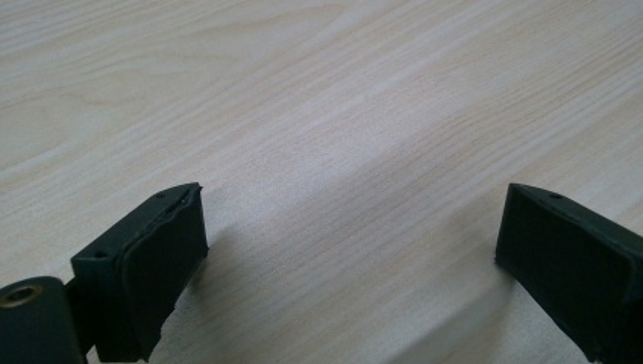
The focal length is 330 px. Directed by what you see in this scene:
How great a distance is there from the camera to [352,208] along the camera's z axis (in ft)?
0.358

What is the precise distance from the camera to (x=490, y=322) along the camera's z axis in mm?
94

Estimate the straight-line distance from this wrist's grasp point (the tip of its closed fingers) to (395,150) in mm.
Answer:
26

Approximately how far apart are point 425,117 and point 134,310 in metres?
0.109

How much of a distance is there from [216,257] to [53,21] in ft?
0.464

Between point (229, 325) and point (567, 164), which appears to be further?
point (567, 164)

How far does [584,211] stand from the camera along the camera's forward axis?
2.65 inches

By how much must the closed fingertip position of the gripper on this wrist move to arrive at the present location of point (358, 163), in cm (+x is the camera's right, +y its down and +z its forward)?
(0.3, -1.4, 0.3)

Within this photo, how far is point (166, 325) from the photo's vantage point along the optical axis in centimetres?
9.4

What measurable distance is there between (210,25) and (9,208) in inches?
4.11

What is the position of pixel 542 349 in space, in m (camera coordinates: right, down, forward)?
(0.061, 0.046, 0.090)

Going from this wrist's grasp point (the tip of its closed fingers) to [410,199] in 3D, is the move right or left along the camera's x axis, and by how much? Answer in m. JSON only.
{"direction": "right", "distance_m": 0.020}

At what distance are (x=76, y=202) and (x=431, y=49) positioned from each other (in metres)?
0.148

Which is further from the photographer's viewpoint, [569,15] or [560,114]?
[569,15]

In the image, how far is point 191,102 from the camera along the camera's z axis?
12.9cm

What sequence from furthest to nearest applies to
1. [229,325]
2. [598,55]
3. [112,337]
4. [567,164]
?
1. [598,55]
2. [567,164]
3. [229,325]
4. [112,337]

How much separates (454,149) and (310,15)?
0.089m

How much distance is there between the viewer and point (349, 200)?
0.361 ft

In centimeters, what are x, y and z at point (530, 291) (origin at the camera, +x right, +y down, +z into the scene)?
(4.9, 2.6, 7.7)

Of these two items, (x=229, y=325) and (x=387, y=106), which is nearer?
(x=229, y=325)

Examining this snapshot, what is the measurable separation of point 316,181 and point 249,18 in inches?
3.49

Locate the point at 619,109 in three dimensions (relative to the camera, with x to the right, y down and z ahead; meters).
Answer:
(0.114, -0.028, 0.125)

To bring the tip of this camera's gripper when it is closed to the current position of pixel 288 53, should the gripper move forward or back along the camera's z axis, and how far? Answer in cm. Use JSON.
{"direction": "forward", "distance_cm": 2.7}

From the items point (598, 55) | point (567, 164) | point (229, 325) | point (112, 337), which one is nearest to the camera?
point (112, 337)

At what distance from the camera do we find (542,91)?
13.0cm

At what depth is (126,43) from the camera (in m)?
0.144

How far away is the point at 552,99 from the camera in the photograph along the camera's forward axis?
12.8 centimetres
